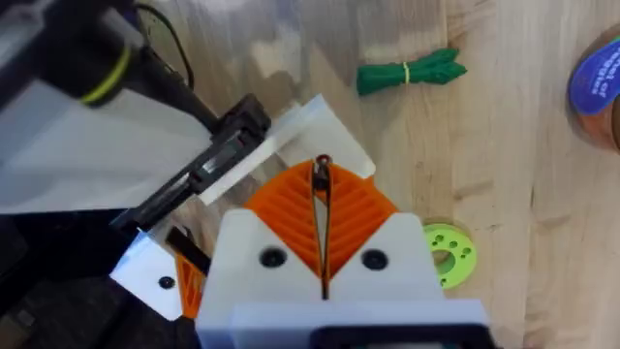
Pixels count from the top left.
> What's the depth of point 303,92 in this frame? (Unit: inches)
14.1
> For the table located at 504,194 and the vegetable located at 407,72, whose distance to the camera is larger?
table
> How far back from the lens is the holder located at 218,159? (Unit: inches)
7.2
> Of point 298,252 and point 571,301, which lies nearer to the camera?
point 298,252
